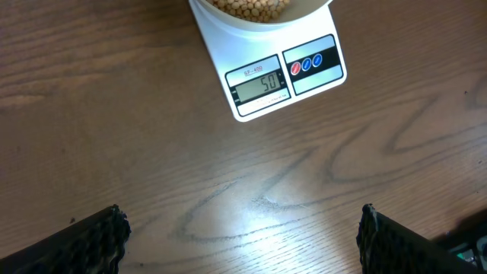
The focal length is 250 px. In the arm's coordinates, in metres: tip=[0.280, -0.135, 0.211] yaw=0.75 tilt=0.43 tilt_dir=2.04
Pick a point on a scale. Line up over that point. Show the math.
Scale: pixel (279, 65)
Going straight down, the gripper lands at: (222, 156)
Offset right in the picture ≈ 0.065 m
Offset up in the picture ≈ 0.111 m
Picture right, in the arm's axes = (cos(yaw), sin(yaw)) = (cos(0.75), sin(0.75)) = (0.732, 0.682)
Picture up, in the arm's axes = (-sin(yaw), cos(yaw)) = (-0.682, 0.732)
Move = offset right * picture right + offset up * picture up = 0.065 * (0.732, 0.682) + 0.111 * (-0.682, 0.732) = (-0.028, 0.126) m
Goal = tip + move = (0.280, -0.135) + (-0.028, 0.126) = (0.252, -0.009) m
Distance to move = sqrt((-0.028)^2 + 0.126^2) = 0.129 m
Already lined up (within 0.02 m)? 0.129 >= 0.02, so no
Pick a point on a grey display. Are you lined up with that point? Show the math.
Grey display: pixel (264, 84)
Going straight down, the gripper lands at: (222, 156)
Offset right in the picture ≈ 0.048 m
Offset up in the picture ≈ 0.088 m
Picture right, in the arm's axes = (cos(yaw), sin(yaw)) = (cos(0.75), sin(0.75)) = (0.732, 0.682)
Picture up, in the arm's axes = (-sin(yaw), cos(yaw)) = (-0.682, 0.732)
Move = offset right * picture right + offset up * picture up = 0.048 * (0.732, 0.682) + 0.088 * (-0.682, 0.732) = (-0.025, 0.097) m
Goal = tip + move = (0.280, -0.135) + (-0.025, 0.097) = (0.255, -0.038) m
Distance to move = sqrt((-0.025)^2 + 0.097^2) = 0.100 m
Lined up (within 0.02 m)? 0.100 >= 0.02, so no
